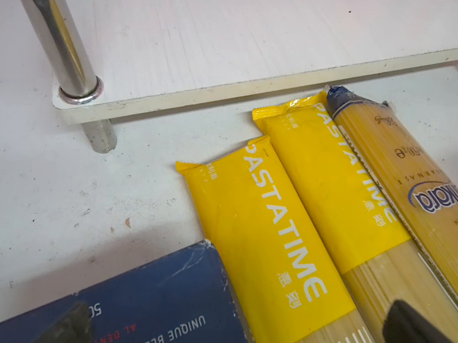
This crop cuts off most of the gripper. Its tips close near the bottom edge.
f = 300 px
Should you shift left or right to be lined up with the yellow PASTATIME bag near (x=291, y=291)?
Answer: right
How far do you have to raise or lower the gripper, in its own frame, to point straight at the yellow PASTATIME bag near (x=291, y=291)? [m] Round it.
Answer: 0.08 down
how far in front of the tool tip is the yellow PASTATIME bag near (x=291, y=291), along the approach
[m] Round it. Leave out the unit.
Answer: 0.08
